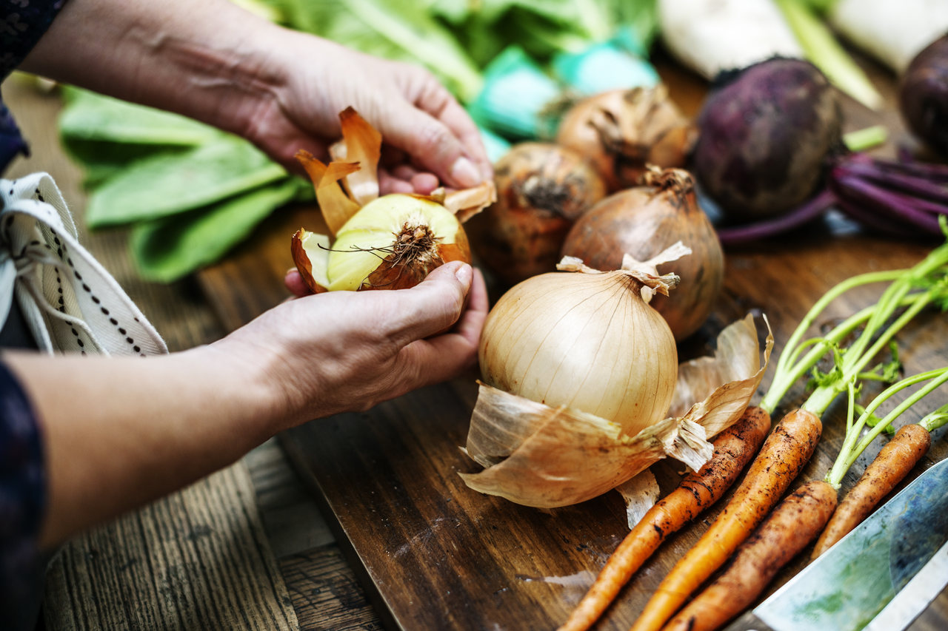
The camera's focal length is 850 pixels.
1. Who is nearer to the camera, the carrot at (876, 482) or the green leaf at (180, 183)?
The carrot
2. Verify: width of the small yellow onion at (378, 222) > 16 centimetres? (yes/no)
No
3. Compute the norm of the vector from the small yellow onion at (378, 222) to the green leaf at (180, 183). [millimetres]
230 millimetres
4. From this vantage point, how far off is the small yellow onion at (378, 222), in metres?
0.359 metres
